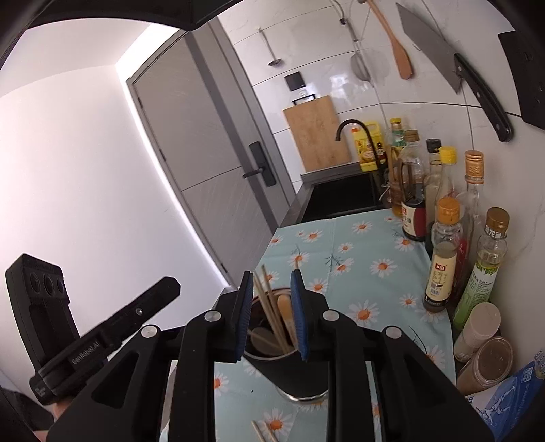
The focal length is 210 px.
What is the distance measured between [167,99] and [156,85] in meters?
0.17

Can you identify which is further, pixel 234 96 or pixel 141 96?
pixel 141 96

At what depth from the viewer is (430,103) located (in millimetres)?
280

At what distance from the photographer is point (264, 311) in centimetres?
25.2

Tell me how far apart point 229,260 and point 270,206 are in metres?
0.69

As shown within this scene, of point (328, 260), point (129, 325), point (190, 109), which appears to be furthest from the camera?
point (190, 109)

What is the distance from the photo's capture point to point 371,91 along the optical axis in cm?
76.4

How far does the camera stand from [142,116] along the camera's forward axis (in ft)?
4.02

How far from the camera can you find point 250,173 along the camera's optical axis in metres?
1.20

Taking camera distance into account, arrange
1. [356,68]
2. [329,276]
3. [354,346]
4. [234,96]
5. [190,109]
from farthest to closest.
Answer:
[190,109]
[234,96]
[356,68]
[329,276]
[354,346]

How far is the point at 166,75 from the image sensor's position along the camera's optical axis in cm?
101.6

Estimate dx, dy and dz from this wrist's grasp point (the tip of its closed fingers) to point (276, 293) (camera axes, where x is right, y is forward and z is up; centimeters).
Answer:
(0.6, 11.8, -4.7)

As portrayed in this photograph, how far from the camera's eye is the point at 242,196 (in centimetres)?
136.2

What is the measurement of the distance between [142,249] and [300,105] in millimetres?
1340

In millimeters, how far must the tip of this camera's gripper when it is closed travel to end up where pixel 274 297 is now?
127

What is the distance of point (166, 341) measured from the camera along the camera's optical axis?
0.07m

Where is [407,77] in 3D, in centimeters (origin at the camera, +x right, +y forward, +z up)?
(32.1, 31.4, 34.7)

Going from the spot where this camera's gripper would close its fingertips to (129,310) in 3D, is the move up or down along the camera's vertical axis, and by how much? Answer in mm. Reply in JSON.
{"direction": "down", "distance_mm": 21}

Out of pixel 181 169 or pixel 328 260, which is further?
pixel 181 169

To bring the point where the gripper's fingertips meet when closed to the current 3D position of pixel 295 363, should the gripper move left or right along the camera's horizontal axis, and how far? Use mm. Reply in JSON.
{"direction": "right", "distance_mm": 24}

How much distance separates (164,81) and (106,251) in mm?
1194

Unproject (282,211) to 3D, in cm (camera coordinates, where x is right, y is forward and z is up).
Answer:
(7.7, 132.9, 9.0)

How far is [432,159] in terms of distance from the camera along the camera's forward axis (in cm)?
28.0

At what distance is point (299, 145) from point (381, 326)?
944mm

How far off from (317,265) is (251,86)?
97.7 centimetres

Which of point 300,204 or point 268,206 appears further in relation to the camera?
point 268,206

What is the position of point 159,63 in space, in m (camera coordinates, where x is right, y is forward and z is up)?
(-0.763, 0.962, 1.132)
